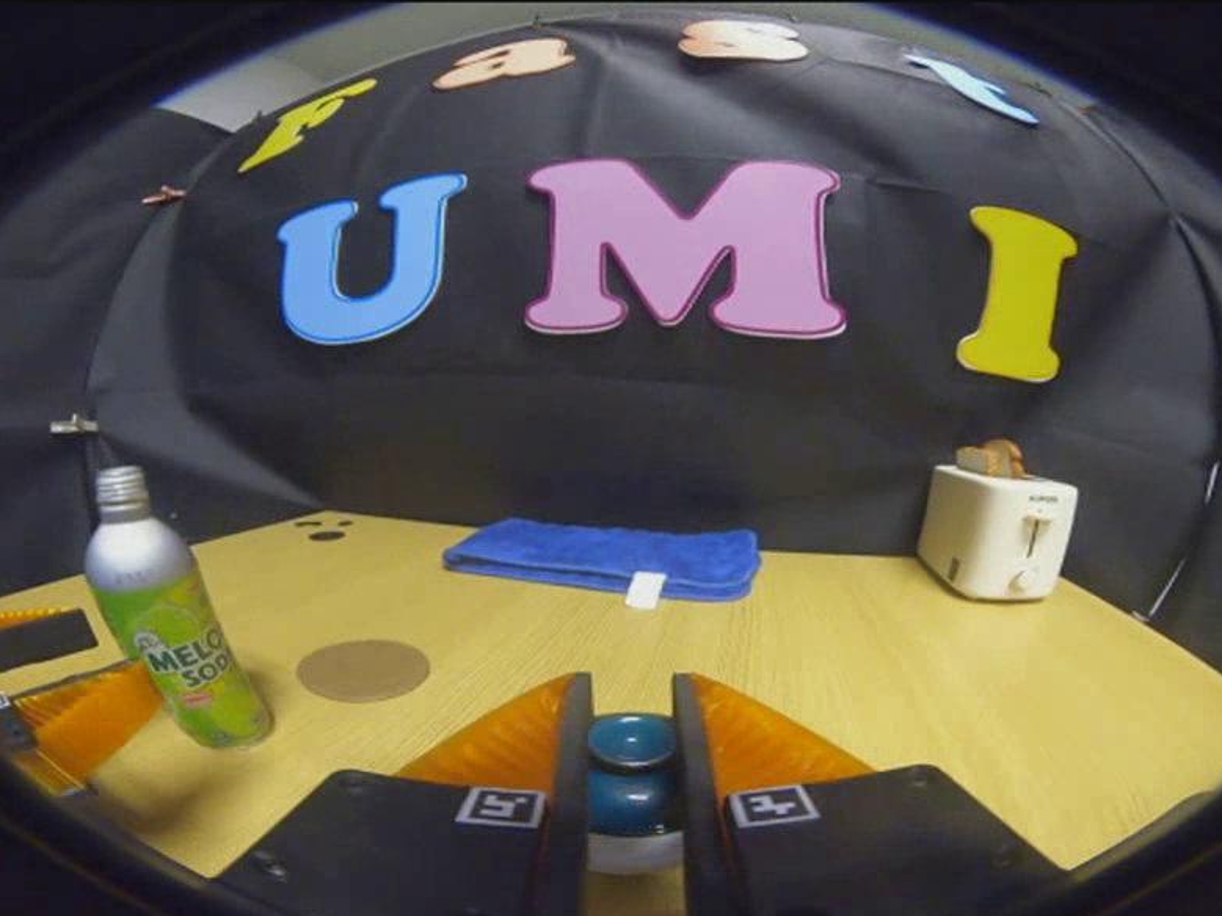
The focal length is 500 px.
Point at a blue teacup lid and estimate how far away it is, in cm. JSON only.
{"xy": [634, 797], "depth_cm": 9.2}
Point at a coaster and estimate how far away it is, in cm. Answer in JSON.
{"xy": [363, 670], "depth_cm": 30.6}
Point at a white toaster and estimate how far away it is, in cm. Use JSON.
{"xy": [996, 532], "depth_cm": 42.8}
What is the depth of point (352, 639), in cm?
35.7
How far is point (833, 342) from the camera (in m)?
0.533
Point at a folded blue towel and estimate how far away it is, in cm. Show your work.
Location: (607, 559)
Edges: (446, 553), (759, 568)
Span in pixels = sqrt((759 - 446)**2 + (568 - 553)**2) = 313 px
Physical span ~ 37.2 cm
Depth = focal length * physical span / span in pixels = 500 * 37.2 / 313 = 59.4 cm
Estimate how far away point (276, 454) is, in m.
0.699
